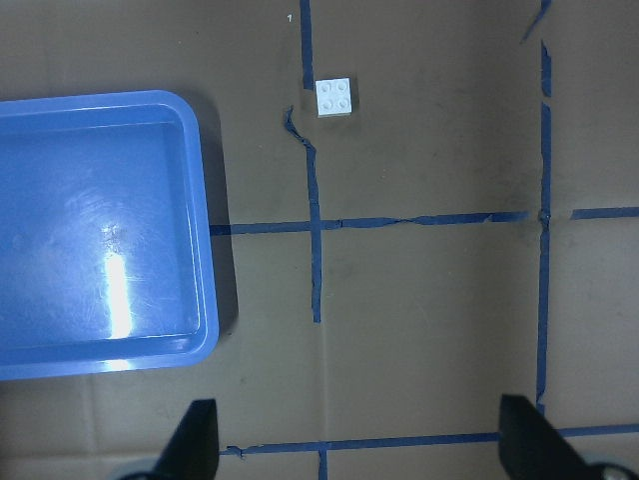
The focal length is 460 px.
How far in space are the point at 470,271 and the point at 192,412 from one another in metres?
0.395

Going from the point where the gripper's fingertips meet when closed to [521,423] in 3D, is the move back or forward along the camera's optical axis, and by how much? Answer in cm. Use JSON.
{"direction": "back", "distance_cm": 3.0}

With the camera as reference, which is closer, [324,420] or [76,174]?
[76,174]

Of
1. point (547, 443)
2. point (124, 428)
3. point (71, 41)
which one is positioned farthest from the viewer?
point (124, 428)

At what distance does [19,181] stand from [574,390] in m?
0.614

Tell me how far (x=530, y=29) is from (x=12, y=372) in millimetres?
608

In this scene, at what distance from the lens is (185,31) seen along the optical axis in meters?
0.446

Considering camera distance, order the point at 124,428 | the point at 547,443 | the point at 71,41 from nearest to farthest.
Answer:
the point at 547,443 → the point at 71,41 → the point at 124,428

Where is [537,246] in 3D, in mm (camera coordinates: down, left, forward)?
(7, -223, 479)

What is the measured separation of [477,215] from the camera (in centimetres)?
47.4

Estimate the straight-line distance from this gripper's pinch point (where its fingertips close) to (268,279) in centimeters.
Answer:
32.3

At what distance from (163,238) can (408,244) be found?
249mm

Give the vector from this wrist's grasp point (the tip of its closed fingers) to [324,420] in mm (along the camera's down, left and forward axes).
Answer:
(134, 8, 335)

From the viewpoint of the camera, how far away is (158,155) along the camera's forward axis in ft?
1.506

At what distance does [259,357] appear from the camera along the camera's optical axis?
0.485m

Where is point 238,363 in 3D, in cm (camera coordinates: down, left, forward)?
(12.9, 8.7, 48.6)

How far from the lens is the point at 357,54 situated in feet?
1.485

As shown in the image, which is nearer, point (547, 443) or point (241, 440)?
point (547, 443)

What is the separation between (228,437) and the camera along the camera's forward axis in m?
0.495

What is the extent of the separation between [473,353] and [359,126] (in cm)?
26.4

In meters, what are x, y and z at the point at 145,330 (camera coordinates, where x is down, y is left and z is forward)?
(0.093, 0.182, 0.479)

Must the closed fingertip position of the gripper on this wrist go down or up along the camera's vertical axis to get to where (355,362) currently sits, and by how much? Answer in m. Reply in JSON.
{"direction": "down", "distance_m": 0.071}

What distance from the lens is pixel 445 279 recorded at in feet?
1.577

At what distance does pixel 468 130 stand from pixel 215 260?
0.286 m

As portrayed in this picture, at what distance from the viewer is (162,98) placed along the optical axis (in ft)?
1.388

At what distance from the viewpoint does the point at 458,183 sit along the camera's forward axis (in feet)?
1.540

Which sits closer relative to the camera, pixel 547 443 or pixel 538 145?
pixel 547 443
